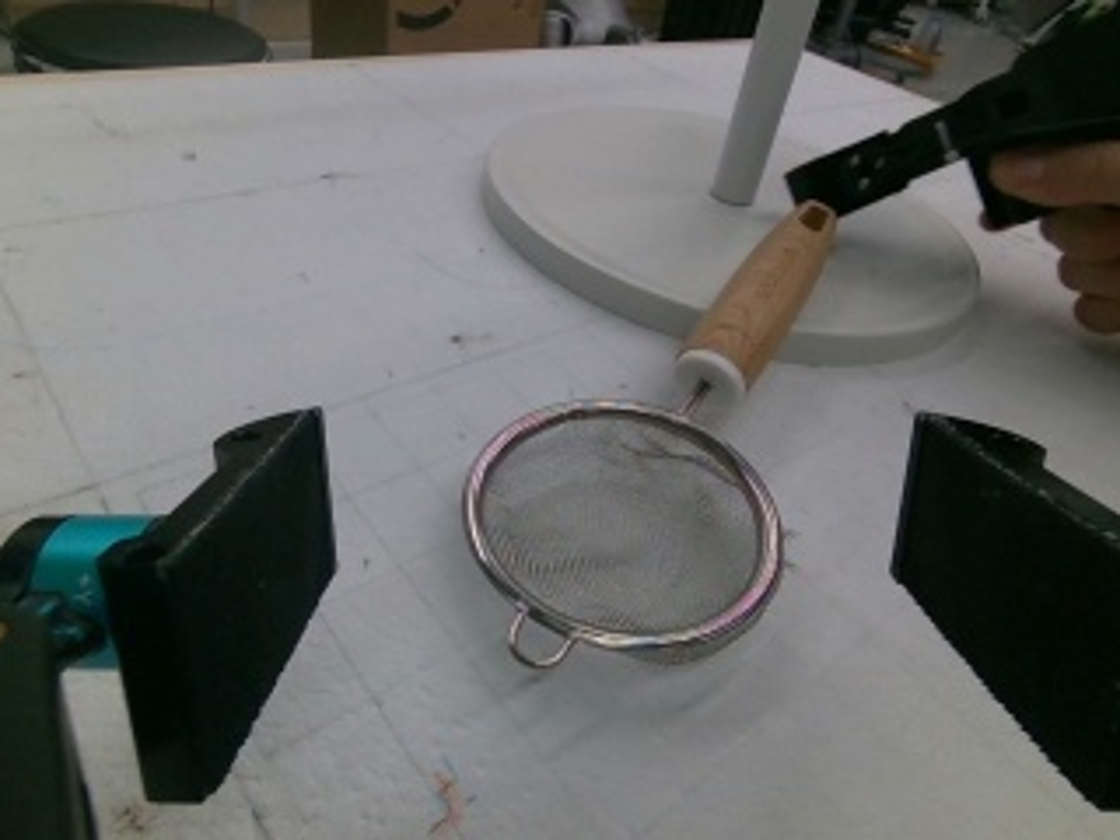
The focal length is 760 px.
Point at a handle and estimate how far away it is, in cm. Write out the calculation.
Position in the image: (740, 330)
Endpoints: (736, 277), (792, 318)
Size in the image = sqrt((792 - 736)^2 + (318 - 277)^2) = 69 px
Physical size: about 2.1 cm
Distance from the camera = focal length * physical size / size in the image = 760 * 2.1 / 69 = 23.1 cm
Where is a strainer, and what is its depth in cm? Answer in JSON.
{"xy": [621, 516], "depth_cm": 18.7}
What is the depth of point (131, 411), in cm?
18.7
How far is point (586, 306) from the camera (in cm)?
26.2
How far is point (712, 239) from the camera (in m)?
0.29
